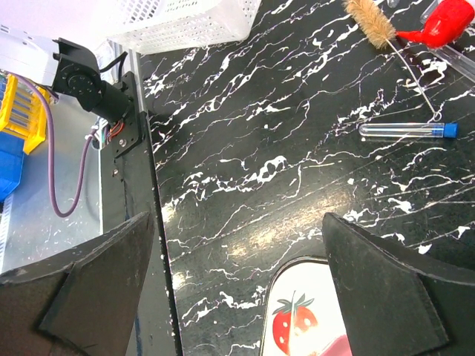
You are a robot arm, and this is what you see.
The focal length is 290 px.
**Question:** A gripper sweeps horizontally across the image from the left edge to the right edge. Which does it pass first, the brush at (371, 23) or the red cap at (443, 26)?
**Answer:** the brush

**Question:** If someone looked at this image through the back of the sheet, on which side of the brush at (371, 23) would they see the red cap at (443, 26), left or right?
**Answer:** left

